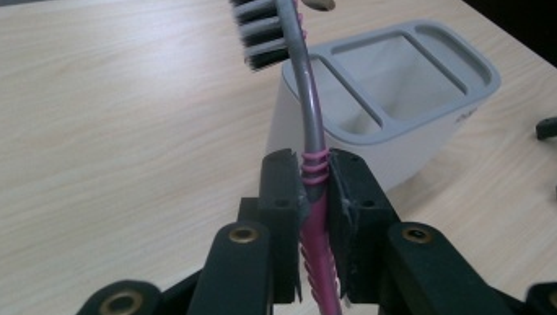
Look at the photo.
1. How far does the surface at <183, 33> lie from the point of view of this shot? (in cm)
37.8 centimeters
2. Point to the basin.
no basin in this image
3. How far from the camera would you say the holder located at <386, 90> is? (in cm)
30.4 centimeters
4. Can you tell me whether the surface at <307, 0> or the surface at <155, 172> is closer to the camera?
the surface at <155, 172>
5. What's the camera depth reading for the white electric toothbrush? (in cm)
white electric toothbrush not found
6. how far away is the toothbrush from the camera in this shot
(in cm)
9.6 centimeters
